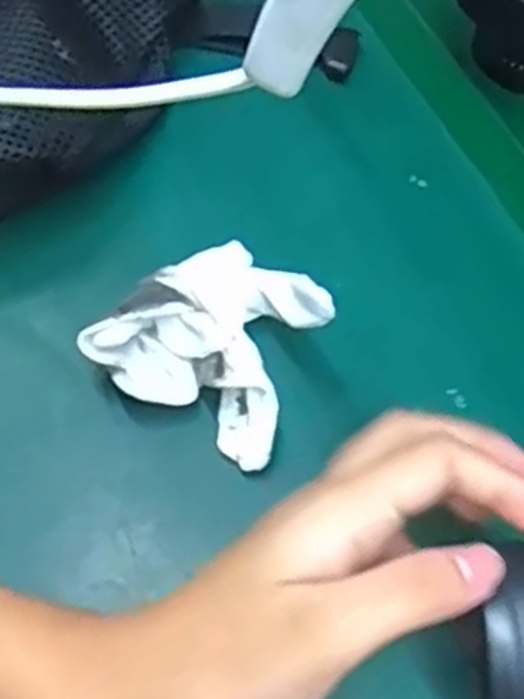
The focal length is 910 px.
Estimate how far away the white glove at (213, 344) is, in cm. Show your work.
Opposite edges: (77, 335), (270, 460)
Physical size ≈ 8.6 cm
Size in the image = √((270 − 77)² + (460 − 335)²) = 230 px
Distance = focal length × physical size / size in the image = 910 × 8.6 / 230 = 34.0 cm
